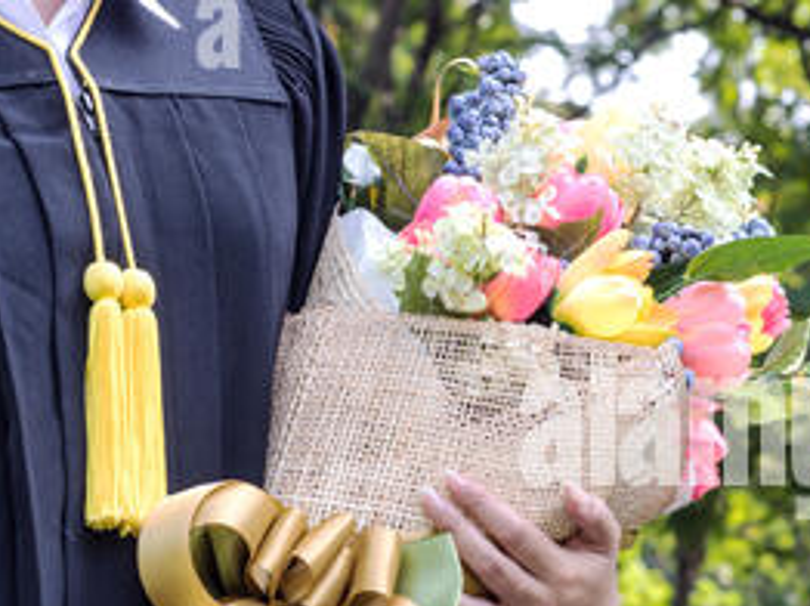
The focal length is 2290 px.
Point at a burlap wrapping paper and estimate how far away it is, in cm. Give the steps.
Pixel: (465, 412)
Edges: (276, 388), (684, 440)
Size in the image = √((684 − 276)² + (440 − 388)²) = 411 px
True size ≈ 22.2 cm
Depth = focal length × true size ÷ size in the image = 2290 × 22.2 ÷ 411 = 123.7 cm
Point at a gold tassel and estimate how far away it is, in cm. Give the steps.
Pixel: (122, 400)
Edges: (112, 264), (125, 533)
Size in the image = √((125 − 112)² + (533 − 264)²) = 269 px
True size ≈ 13.8 cm
Depth = focal length × true size ÷ size in the image = 2290 × 13.8 ÷ 269 = 117.5 cm
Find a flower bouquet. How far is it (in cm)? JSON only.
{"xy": [483, 381], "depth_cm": 122.3}
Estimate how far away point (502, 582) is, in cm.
125.5
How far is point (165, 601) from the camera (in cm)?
117.0
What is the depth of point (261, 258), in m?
1.254
